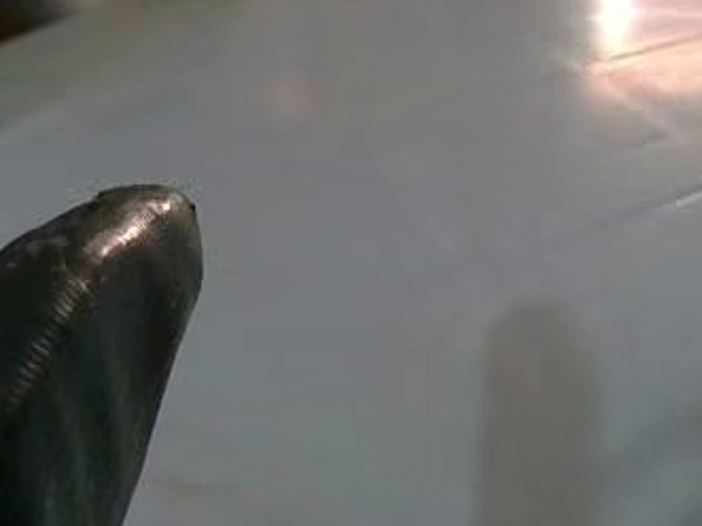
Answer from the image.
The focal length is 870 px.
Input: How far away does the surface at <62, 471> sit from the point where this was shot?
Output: Approximately 0.071 m
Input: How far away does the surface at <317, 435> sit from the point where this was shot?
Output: Approximately 0.215 m
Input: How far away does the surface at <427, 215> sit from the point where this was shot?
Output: Approximately 0.300 m
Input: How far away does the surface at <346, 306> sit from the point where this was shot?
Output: Approximately 0.259 m
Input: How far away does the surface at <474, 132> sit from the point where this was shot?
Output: Approximately 0.356 m
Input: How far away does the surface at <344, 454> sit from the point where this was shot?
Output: Approximately 0.209 m
